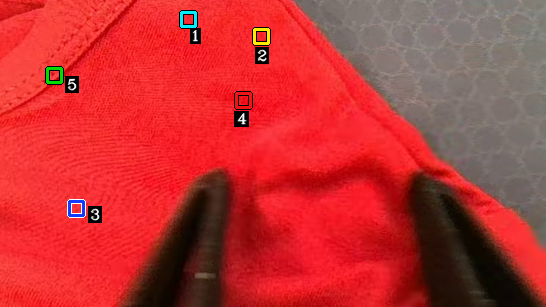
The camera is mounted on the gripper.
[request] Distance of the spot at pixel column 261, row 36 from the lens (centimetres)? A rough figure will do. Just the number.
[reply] 12
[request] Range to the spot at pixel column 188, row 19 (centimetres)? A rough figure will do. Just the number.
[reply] 12
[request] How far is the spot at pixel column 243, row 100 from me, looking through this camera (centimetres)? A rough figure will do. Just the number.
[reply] 12
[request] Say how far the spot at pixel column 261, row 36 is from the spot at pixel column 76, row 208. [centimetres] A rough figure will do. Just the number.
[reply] 6
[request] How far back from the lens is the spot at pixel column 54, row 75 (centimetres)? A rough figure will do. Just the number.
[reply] 13
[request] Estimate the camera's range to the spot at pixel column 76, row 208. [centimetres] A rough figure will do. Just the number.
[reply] 12
